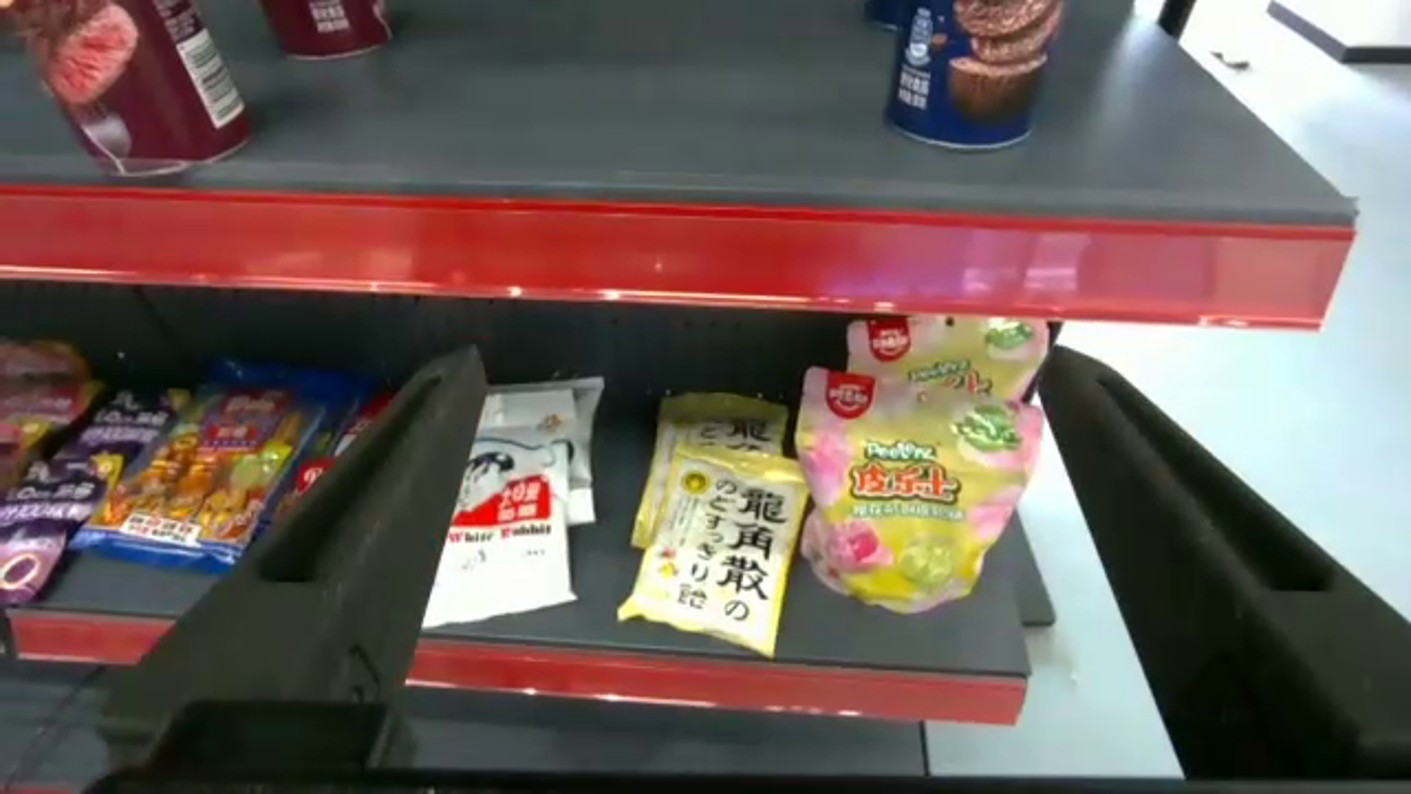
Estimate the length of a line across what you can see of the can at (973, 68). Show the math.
Physical size ~ 5.8 cm
Endpoints: (895, 56), (1039, 79)
Apparent size = sqrt((1039 - 895)**2 + (79 - 56)**2) = 146 px
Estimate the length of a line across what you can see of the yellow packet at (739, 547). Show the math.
Physical size ~ 11.9 cm
Endpoints: (658, 527), (790, 560)
Apparent size = sqrt((790 - 658)**2 + (560 - 527)**2) = 136 px
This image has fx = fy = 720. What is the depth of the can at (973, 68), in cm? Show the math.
Distance from the camera = focal length * physical size / apparent size = 720 * 5.8 / 146 = 28.6 cm
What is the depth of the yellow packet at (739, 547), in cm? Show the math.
Distance from the camera = focal length * physical size / apparent size = 720 * 11.9 / 136 = 63.0 cm
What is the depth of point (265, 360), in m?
0.79
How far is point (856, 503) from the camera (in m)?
0.56
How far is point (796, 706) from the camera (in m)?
0.59
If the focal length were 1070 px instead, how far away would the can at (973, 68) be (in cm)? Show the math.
Distance from the camera = focal length * physical size / apparent size = 1070 * 5.8 / 146 = 42.5 cm
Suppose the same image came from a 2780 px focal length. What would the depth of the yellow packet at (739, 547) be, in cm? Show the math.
Distance from the camera = focal length * physical size / apparent size = 2780 * 11.9 / 136 = 243.2 cm
